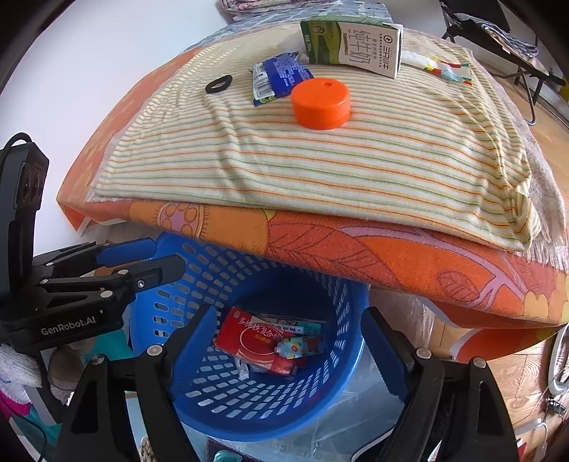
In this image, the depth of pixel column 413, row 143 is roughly 0.130 meters.
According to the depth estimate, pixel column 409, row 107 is 0.141 meters from the camera.
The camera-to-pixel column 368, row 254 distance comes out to 0.119 meters.
